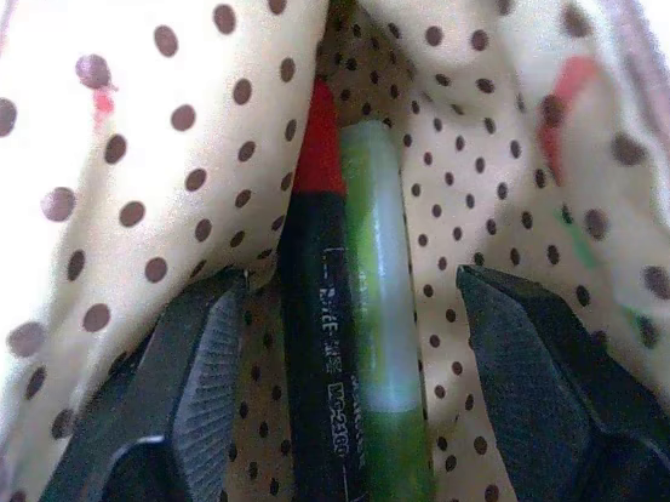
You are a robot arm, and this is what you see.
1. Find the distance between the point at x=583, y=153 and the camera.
6.3 cm.
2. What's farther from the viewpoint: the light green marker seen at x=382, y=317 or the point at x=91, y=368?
The light green marker seen at x=382, y=317.
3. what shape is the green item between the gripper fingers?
Long, thin cylinder
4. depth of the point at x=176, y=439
5.9 cm.
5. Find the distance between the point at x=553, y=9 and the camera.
6.0 cm.
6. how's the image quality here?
It's grainy and a bit soft, with the fabric at the upper left looking bright and washed out.
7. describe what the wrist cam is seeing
Two pens or markers, one black with a red end and one green, lie side by side in cream fabric with dark polka dots, with dark gripper fingers on either side.
